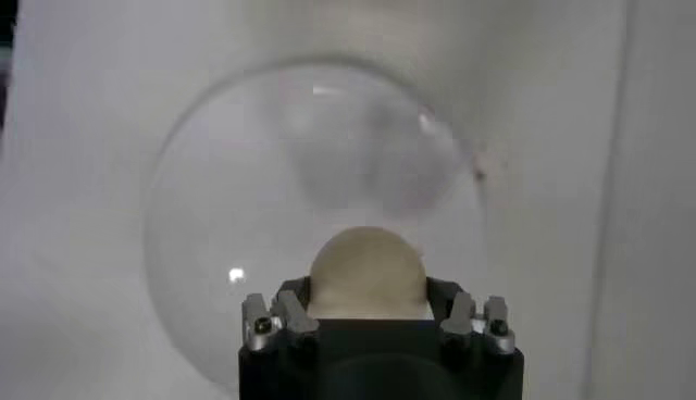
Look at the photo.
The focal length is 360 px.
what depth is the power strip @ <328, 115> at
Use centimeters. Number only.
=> Not in frame.
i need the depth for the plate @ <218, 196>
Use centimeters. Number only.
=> 31.3
